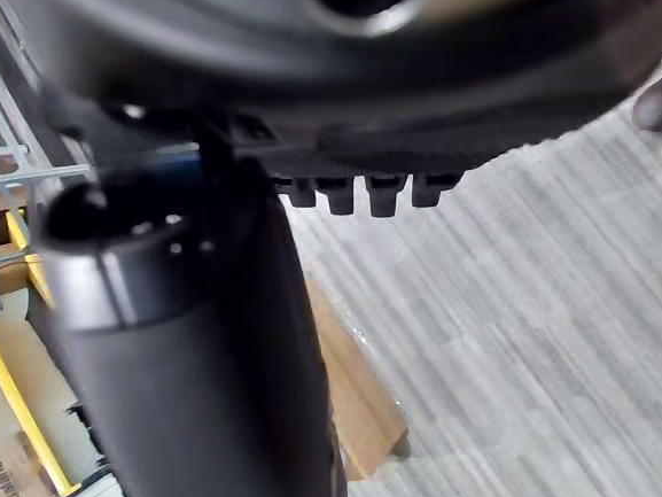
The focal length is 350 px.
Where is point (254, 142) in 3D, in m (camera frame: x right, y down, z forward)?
(-0.015, -0.020, 0.067)

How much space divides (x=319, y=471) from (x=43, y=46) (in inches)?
3.52

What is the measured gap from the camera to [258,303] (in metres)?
0.057

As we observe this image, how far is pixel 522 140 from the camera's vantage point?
6.6 cm

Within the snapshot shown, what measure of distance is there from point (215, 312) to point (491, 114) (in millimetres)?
52

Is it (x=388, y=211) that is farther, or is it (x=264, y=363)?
(x=388, y=211)

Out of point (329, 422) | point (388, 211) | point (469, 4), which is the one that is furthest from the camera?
point (388, 211)

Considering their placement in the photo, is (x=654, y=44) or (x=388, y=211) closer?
(x=654, y=44)

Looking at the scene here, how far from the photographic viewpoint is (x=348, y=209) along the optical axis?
0.489 feet

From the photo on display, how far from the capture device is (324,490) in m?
0.076

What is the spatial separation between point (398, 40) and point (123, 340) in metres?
0.056

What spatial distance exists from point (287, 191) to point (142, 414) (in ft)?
0.239

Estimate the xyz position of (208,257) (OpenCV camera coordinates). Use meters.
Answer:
(-0.018, 0.001, 0.051)

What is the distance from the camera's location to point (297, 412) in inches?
2.63

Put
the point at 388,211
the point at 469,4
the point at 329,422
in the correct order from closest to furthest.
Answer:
the point at 469,4 < the point at 329,422 < the point at 388,211

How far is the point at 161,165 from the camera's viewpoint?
59 millimetres

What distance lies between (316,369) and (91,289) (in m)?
0.044

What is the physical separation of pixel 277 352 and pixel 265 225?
23mm

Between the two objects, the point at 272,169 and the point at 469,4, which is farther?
the point at 272,169

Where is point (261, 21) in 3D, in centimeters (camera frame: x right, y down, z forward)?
(-0.9, -3.0, 4.6)

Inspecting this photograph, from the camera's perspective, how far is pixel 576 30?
0.044 m

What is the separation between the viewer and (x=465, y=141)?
6.5 cm

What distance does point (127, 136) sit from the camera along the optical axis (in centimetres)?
5.8
